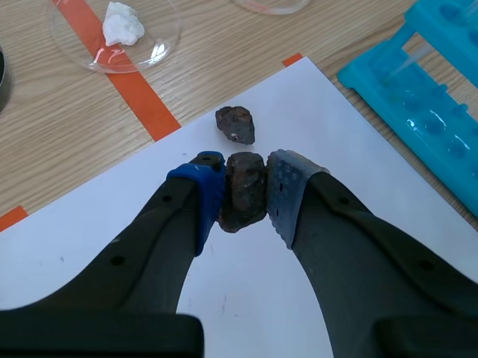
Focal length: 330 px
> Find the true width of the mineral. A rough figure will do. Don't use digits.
Two centimetres
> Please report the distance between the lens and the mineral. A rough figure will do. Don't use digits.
Fifteen centimetres
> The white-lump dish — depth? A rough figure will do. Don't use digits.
Twenty-three centimetres
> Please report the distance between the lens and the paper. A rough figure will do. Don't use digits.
Seventeen centimetres
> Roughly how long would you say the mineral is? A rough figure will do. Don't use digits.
Three centimetres
